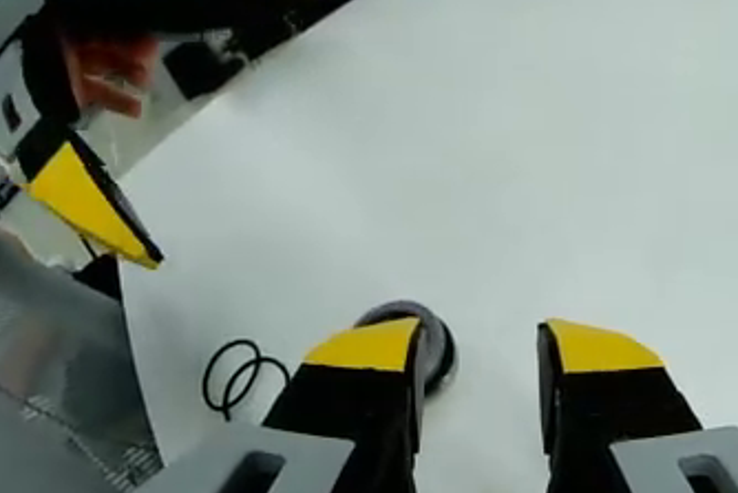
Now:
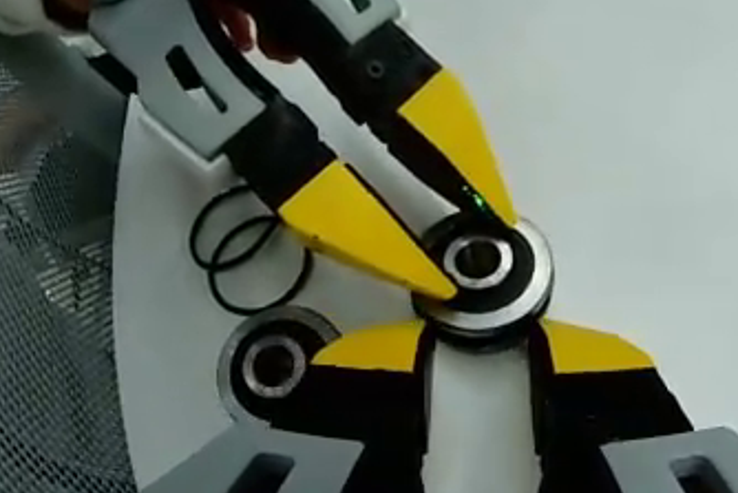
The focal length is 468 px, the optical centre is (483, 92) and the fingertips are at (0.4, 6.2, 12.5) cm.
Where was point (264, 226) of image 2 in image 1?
[254, 365]
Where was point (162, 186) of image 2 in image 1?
[162, 343]
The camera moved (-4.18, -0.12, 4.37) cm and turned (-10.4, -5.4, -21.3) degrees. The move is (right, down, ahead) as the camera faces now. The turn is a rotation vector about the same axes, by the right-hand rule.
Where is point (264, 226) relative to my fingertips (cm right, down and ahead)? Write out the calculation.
Same point in image 1: (254, 365)
Lens distortion: too large to triangulate
Depth by eye ≈ 16.3 cm
Right of the camera ≈ -8.5 cm
Down from the camera ≈ 5.2 cm
Offset = (right, down, depth) - fingertips = (-8.5, 5.2, 16.3) - (0.4, 6.2, 12.5) = (-8.9, -1.0, 3.8) cm
Between the fingers? no
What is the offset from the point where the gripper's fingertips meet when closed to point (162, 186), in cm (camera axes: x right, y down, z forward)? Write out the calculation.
Same point in image 1: (162, 343)
Lens distortion: too large to triangulate
Depth by eye ≈ 18.2 cm
Right of the camera ≈ -15.3 cm
Down from the camera ≈ 4.5 cm
Offset = (right, down, depth) - fingertips = (-15.3, 4.5, 18.2) - (0.4, 6.2, 12.5) = (-15.7, -1.7, 5.7) cm
Between the fingers? no
